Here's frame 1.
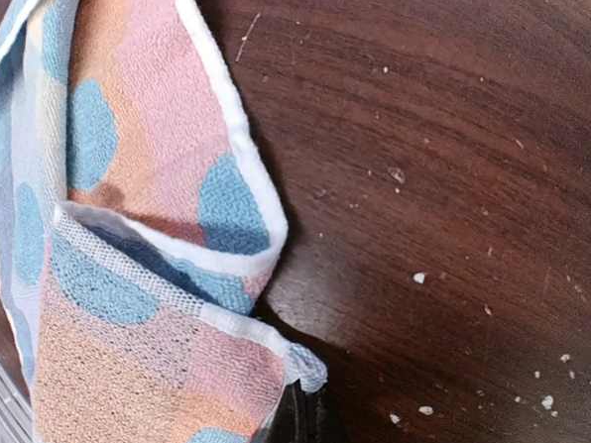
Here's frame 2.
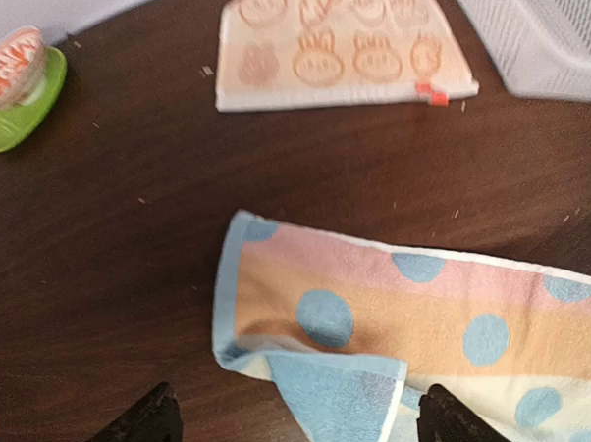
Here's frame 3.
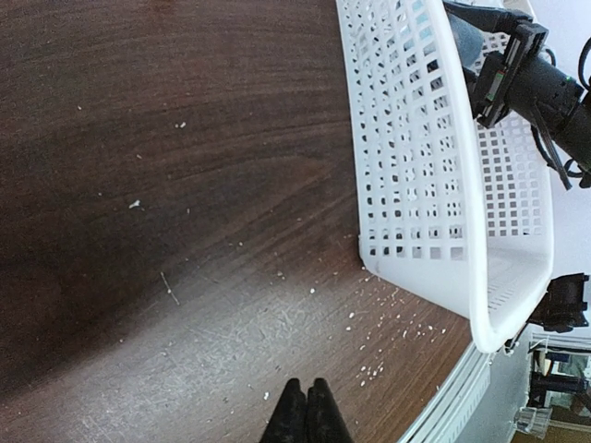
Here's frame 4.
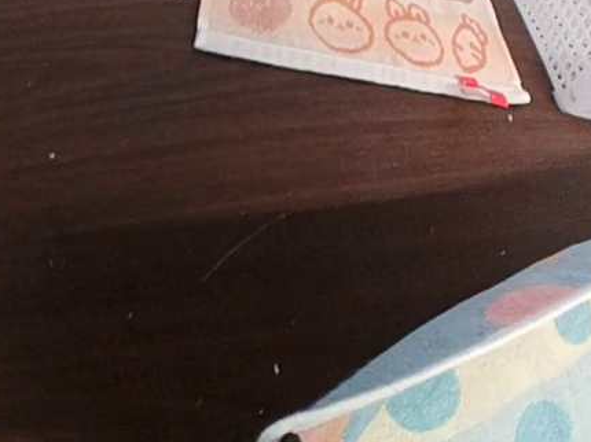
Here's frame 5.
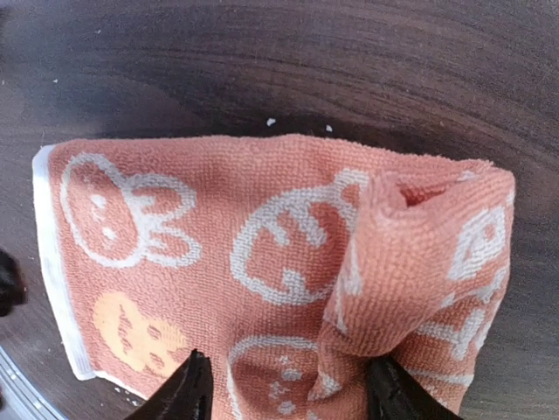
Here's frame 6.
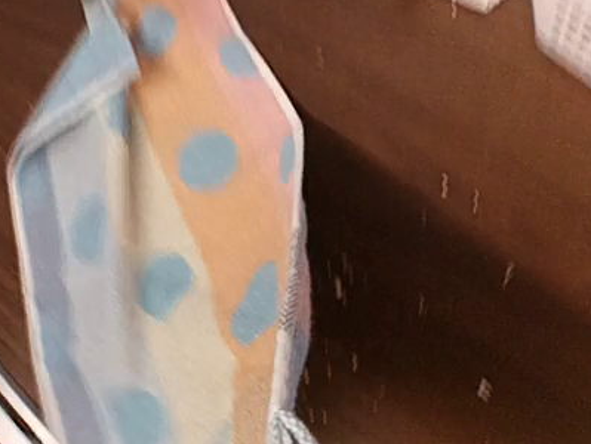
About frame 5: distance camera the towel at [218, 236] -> 93 millimeters, roughly.
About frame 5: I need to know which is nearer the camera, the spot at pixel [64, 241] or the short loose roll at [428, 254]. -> The closer one is the short loose roll at [428, 254].
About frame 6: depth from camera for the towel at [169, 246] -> 313 millimeters.
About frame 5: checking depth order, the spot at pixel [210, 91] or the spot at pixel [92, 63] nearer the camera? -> The spot at pixel [210, 91] sits closer.
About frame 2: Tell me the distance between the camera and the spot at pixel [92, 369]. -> Somewhere near 227 millimeters.
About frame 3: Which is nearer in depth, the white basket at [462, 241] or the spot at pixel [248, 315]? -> I'd say the white basket at [462, 241].
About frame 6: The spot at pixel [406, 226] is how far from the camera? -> Looks like 300 millimeters.
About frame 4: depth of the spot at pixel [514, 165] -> I'd say 303 millimeters.
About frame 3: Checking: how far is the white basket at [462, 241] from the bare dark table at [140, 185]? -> It's about 150 millimeters.
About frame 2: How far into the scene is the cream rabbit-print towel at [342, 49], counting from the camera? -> About 293 millimeters.
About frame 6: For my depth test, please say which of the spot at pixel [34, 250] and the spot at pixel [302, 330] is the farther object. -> My answer is the spot at pixel [34, 250].
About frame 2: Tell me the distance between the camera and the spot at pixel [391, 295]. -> Somewhere near 235 millimeters.
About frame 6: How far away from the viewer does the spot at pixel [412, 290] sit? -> 287 millimeters, roughly.
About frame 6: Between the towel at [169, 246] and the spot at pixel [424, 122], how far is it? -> Looks like 184 millimeters.
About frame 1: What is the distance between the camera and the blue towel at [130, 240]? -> Approximately 97 millimeters.
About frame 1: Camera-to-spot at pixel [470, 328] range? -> The depth is 80 millimeters.
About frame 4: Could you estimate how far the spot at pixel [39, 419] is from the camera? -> About 167 millimeters from the camera.
